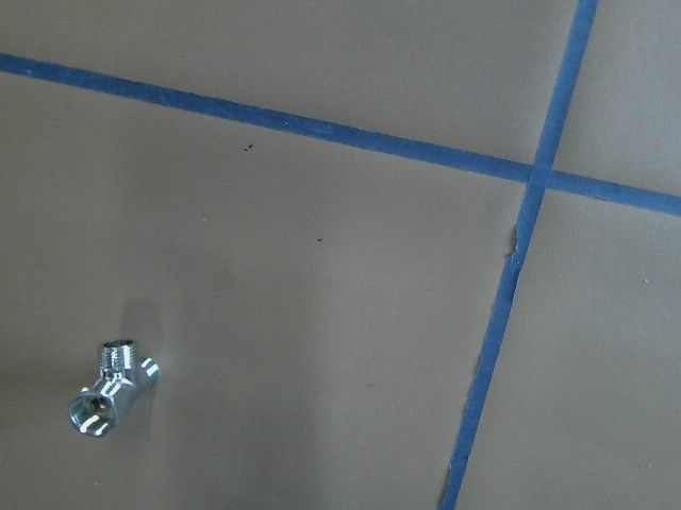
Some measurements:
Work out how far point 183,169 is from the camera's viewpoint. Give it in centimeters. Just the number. 27.5
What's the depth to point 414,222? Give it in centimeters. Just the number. 27.4
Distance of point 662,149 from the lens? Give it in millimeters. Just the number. 262
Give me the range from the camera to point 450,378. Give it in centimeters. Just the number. 28.7
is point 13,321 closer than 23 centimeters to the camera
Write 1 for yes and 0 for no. 0
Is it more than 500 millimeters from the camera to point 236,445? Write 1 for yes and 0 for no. 0
